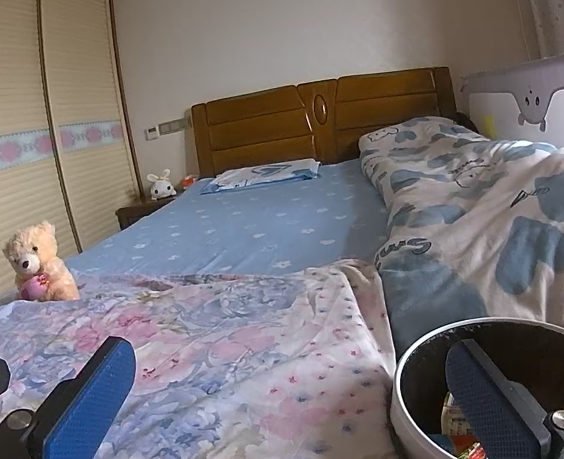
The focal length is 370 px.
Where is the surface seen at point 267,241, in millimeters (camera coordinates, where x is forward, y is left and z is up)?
(1058, 41, -34)

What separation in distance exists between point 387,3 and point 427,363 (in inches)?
97.68

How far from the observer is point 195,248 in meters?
1.13

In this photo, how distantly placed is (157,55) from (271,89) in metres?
0.94

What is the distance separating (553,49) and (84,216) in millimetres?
3178

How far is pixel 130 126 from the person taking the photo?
2.66 metres

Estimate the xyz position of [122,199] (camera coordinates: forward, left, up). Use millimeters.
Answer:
(2570, 1174, 219)

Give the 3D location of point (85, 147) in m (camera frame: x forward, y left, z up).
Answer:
(2.183, 1.298, 0.540)

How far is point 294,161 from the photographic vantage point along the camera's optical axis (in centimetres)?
237.5

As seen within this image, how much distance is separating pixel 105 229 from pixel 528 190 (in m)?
2.43

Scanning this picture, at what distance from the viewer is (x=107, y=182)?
241.2 centimetres

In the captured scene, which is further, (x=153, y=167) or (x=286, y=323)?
(x=153, y=167)

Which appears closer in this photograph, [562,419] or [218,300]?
[562,419]

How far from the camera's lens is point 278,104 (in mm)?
2367

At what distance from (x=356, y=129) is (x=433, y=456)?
229.5 cm

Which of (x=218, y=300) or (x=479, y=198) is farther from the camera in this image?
(x=479, y=198)

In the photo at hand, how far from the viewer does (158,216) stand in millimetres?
1689

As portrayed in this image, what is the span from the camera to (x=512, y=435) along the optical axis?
66 millimetres

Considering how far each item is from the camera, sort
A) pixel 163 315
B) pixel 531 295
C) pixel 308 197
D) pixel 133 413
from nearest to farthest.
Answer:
1. pixel 133 413
2. pixel 531 295
3. pixel 163 315
4. pixel 308 197

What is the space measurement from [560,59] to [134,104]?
8.876 ft

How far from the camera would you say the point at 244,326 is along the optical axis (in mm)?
446

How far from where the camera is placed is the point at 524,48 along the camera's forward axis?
1.95 m

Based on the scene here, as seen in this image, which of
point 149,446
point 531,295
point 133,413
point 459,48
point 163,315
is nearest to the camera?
point 149,446
